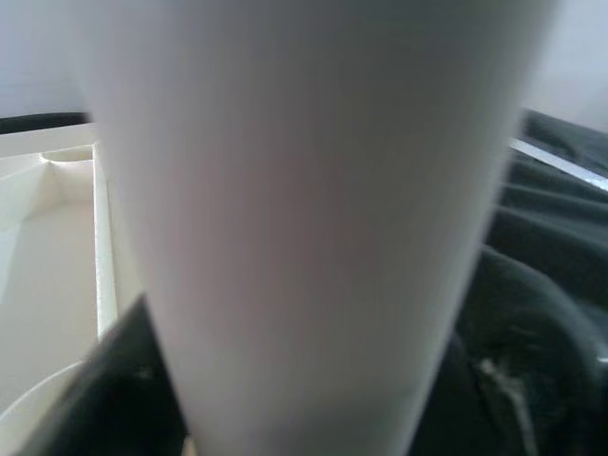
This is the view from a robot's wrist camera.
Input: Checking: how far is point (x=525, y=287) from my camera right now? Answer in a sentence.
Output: The distance between the lens and point (x=525, y=287) is 63 mm.
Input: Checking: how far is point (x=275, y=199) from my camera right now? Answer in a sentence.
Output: The distance between the lens and point (x=275, y=199) is 52 mm.
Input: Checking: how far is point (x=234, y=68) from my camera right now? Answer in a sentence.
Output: The distance between the lens and point (x=234, y=68) is 47 mm.
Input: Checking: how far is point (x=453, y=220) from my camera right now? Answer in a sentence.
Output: The distance between the lens and point (x=453, y=220) is 64 mm.
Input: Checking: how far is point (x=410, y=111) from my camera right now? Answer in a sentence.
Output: The distance between the lens and point (x=410, y=111) is 51 mm.
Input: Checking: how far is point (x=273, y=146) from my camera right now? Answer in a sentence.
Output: The distance between the lens and point (x=273, y=146) is 50 mm.
